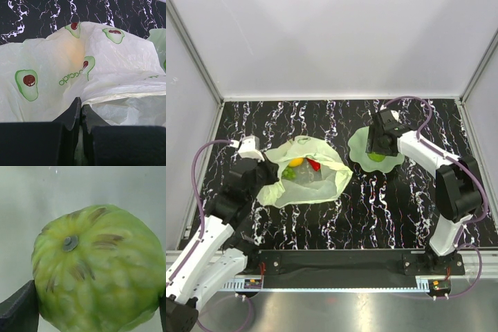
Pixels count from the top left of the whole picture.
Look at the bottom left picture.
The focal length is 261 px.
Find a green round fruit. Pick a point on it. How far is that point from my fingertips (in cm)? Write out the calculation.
Where the fingertips would meet: at (101, 287), depth ≈ 14.9 cm
Green round fruit: at (98, 271), depth ≈ 11.5 cm
Forward = object depth - fingertip depth = 11.5 - 14.9 = -3.4 cm
Right of the fingertips ≈ -0.1 cm
Down from the fingertips ≈ -1.2 cm
Straight-line distance = sqrt(forward^2 + right^2 + down^2) = sqrt((-3.4)^2 + (-0.1)^2 + (-1.2)^2) = 3.6 cm
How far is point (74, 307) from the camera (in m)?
0.117
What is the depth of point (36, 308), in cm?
13.0
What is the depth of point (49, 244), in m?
0.133
